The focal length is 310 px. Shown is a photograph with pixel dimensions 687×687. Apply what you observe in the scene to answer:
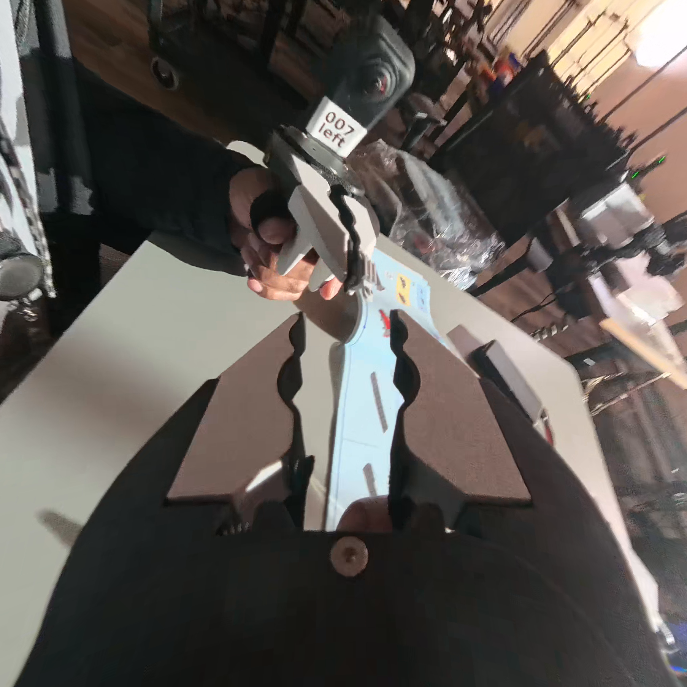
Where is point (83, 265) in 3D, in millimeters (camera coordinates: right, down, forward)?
(-228, -68, 276)

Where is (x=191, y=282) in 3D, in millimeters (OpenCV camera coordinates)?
(-134, -54, 275)

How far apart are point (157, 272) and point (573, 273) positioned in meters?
1.290

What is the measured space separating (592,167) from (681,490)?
2.329 meters

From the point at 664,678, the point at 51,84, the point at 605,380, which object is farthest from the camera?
the point at 605,380

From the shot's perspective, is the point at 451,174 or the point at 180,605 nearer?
the point at 180,605

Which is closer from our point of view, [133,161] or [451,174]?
[133,161]

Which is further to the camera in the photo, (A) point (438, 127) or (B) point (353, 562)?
(A) point (438, 127)

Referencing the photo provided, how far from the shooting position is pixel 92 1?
148.5cm

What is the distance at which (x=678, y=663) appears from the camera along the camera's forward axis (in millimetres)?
1355

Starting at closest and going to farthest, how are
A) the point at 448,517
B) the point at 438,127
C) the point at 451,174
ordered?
the point at 448,517 → the point at 451,174 → the point at 438,127

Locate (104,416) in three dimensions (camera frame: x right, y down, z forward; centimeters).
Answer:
(-15.5, 4.7, 20.2)

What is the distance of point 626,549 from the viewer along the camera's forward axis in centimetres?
41.7

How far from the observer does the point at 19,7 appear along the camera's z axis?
18.5cm

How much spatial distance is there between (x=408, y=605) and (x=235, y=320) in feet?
0.875

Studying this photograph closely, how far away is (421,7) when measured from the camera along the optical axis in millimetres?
2363

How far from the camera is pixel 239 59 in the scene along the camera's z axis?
5.261 feet

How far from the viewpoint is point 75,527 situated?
17.3cm

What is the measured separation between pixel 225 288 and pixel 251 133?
1.705m

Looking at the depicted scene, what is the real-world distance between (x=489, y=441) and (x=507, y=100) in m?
1.440

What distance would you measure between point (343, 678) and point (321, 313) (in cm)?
31.1

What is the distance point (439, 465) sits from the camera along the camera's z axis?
69mm

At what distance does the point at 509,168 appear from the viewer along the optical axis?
111.8 cm
